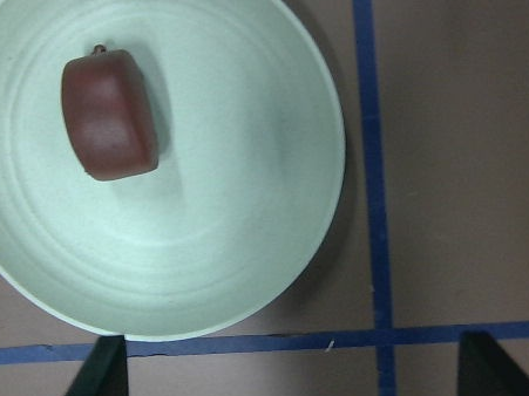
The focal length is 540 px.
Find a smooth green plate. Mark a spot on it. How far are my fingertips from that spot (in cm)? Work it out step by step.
Where the fingertips would meet: pixel (289, 346), depth ~ 16.0 cm
Smooth green plate: pixel (171, 252), depth ~ 29.7 cm
Forward = object depth - fingertip depth = 29.7 - 16.0 = 13.7 cm
Right of the fingertips ~ -5.4 cm
Down from the fingertips ~ -0.2 cm
Total distance = sqrt(forward**2 + right**2 + down**2) = sqrt(13.7**2 + (-5.4)**2 + (-0.2)**2) = 14.7 cm
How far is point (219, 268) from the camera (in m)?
0.293
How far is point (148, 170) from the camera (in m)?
0.267
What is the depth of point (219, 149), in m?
0.288
